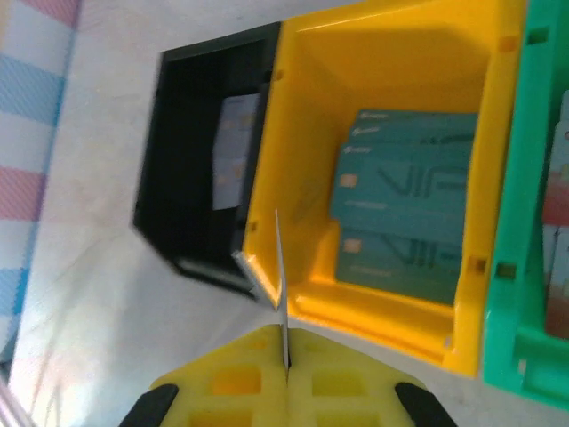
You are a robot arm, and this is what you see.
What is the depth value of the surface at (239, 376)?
71 millimetres

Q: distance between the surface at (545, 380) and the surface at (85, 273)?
487 millimetres

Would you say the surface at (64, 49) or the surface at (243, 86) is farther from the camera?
the surface at (64, 49)

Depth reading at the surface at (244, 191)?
206 millimetres

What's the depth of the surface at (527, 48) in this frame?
131 millimetres

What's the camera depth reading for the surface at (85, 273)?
462 millimetres

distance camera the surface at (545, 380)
143 millimetres

